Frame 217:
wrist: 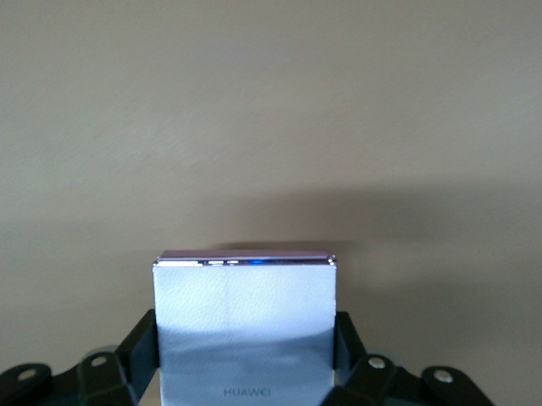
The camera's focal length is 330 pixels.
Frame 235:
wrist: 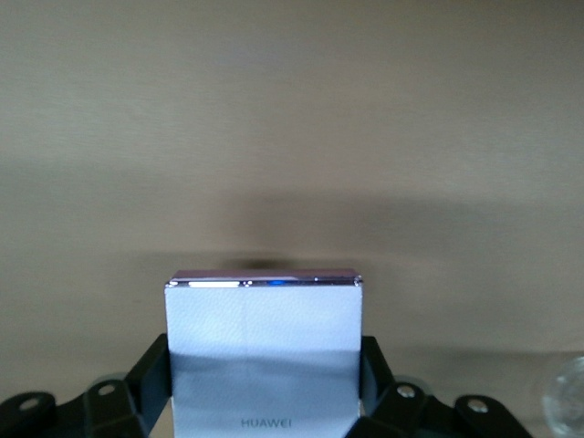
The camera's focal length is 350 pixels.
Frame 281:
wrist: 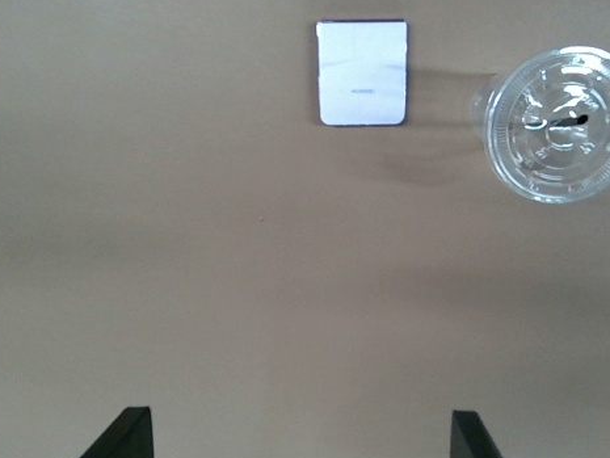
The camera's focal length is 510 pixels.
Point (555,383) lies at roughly 52.4 centimetres from the camera.
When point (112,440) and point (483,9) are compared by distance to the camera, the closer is point (112,440).
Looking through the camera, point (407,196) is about 47.5 centimetres away.
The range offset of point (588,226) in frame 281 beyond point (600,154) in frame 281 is 16.0 centimetres.
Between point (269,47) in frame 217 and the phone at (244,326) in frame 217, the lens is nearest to the phone at (244,326) in frame 217.
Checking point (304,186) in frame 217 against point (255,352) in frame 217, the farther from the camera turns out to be point (304,186) in frame 217.
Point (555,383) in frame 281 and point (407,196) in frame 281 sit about 26.7 centimetres from each other.
